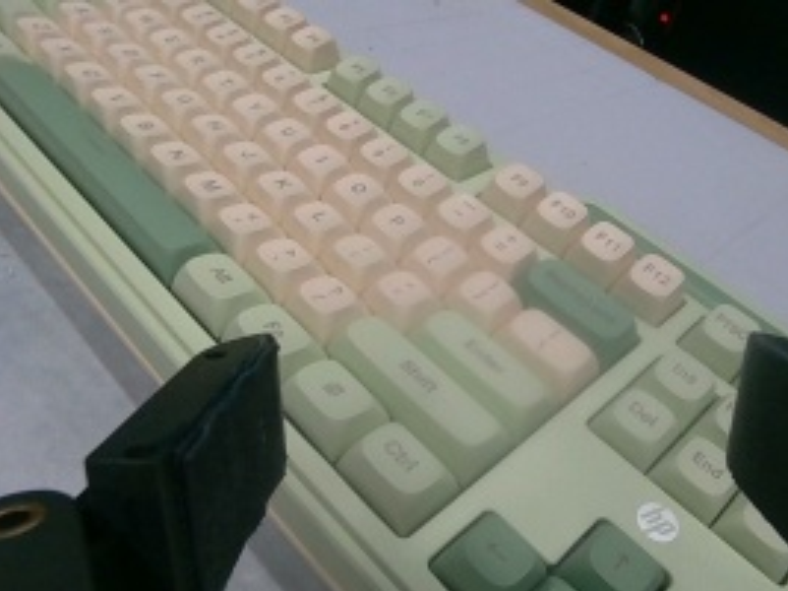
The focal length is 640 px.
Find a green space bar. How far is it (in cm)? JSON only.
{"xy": [151, 223], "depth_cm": 17.6}
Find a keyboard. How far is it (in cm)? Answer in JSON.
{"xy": [255, 193], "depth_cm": 19.7}
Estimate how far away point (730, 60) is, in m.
1.637
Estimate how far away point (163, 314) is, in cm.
16.4
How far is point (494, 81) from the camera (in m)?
0.364
